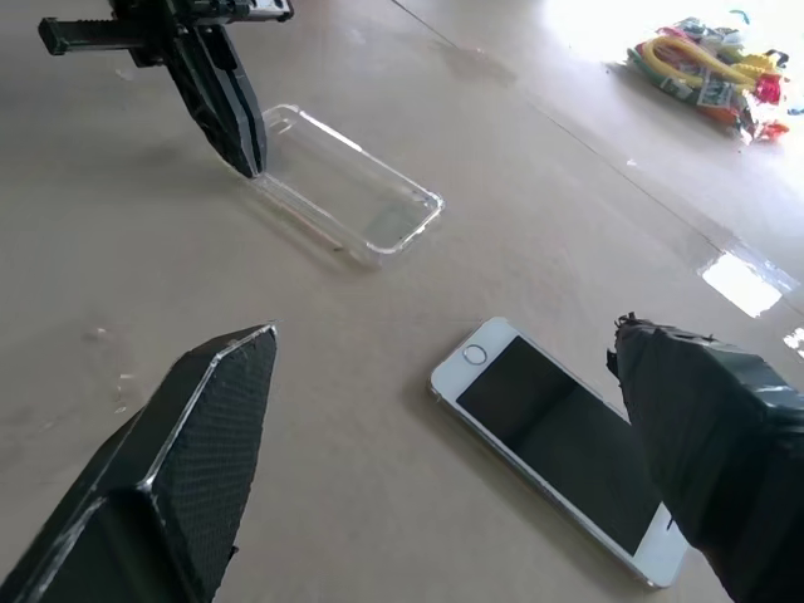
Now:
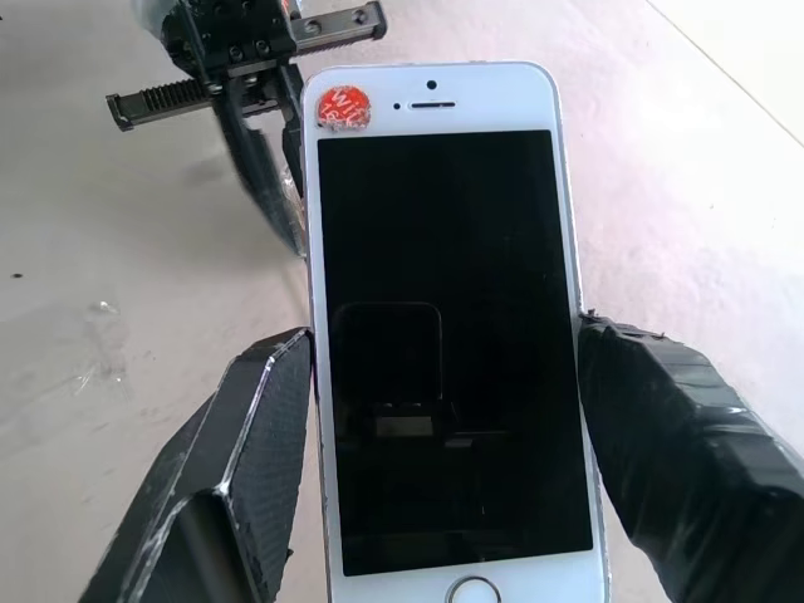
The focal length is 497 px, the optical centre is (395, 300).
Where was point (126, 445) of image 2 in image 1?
hidden
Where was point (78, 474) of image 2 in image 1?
hidden
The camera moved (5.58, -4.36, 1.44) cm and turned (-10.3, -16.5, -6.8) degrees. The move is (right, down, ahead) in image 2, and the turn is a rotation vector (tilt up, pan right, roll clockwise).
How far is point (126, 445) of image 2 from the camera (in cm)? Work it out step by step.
Match in image 1: hidden, so can't triangulate
Depth by eye ≈ 18.5 cm
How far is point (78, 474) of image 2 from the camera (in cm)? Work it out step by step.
Match in image 1: hidden, so can't triangulate
Depth by eye ≈ 18.1 cm
